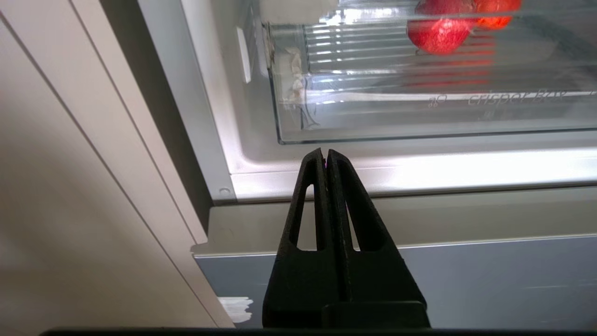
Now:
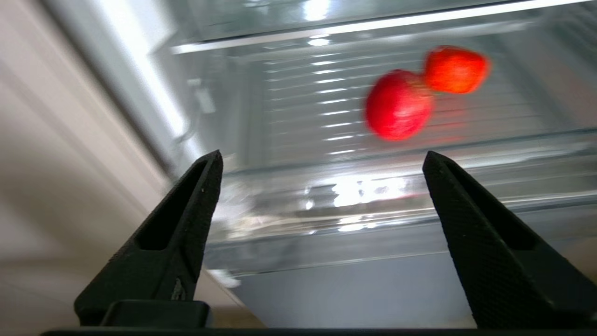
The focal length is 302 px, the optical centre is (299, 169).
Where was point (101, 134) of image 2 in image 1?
[115, 84]
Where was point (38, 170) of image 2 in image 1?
[16, 131]
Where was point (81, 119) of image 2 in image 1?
[91, 55]
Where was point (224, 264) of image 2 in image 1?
[247, 290]
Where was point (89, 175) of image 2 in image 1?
[85, 147]
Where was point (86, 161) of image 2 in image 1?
[85, 124]
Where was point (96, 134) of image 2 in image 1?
[107, 83]
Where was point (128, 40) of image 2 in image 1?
out of view
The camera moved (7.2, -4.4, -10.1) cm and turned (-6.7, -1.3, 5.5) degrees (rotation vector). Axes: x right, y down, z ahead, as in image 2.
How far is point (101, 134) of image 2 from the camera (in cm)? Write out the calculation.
Match in image 1: (115, 84)
Lens distortion: small
With the camera's turn undone = (115, 84) rotated by (6.7, 1.3, -5.5) degrees = (109, 64)
Parallax in y = 64 - 134 = -70 px
Pixels from centre = 64 - 169 = -105 px
Depth = (focal length * move down - pixels from centre * move ahead) / parallax = (302 * (-4.4) - (-105) * (-10.1)) / (-70) = (-1328.8 - 1060.5) / (-70) = -2389.3 / (-70) = 34.1 cm
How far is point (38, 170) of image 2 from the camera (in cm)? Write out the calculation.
Match in image 1: (16, 131)
Lens distortion: small
With the camera's turn undone = (16, 131) rotated by (6.7, 1.3, -5.5) degrees = (20, 123)
Parallax in y = 123 - 170 = -47 px
Pixels from centre = 123 - 169 = -46 px
Depth = (focal length * move down - pixels from centre * move ahead) / parallax = (302 * (-4.4) - (-46) * (-10.1)) / (-47) = (-1328.8 - 464.6) / (-47) = -1793.4 / (-47) = 38.2 cm
